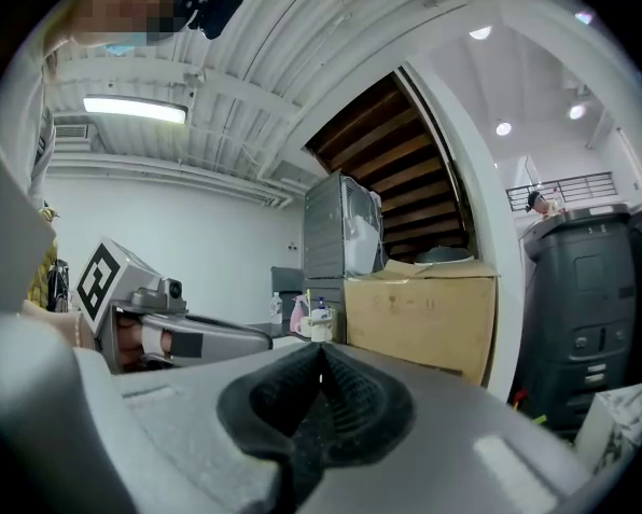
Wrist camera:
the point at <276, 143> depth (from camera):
164.4 centimeters
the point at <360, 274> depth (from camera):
110.8 centimeters
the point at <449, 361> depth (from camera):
34.7 centimeters
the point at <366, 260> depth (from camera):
116.8 centimeters
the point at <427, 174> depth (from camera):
147.8 centimeters
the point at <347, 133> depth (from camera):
153.7 centimeters
